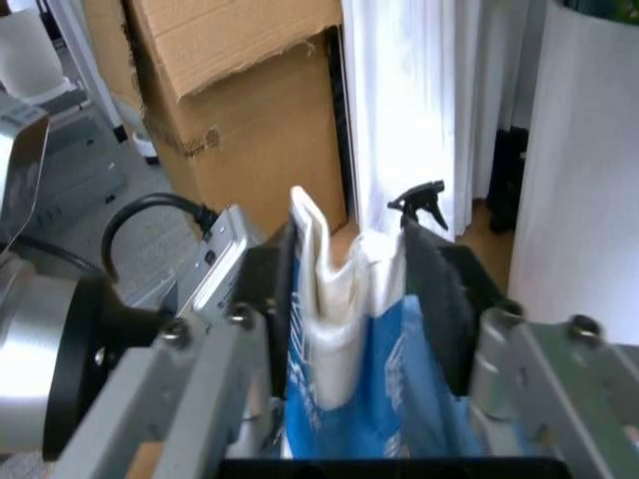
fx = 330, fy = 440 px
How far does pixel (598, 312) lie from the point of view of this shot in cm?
Around 39 centimetres
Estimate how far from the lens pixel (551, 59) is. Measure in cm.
Around 38 centimetres
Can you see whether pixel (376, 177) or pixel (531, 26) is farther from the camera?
Pixel (531, 26)
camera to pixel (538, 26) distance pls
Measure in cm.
Around 72 centimetres
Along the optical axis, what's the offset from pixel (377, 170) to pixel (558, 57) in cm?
Around -25 centimetres
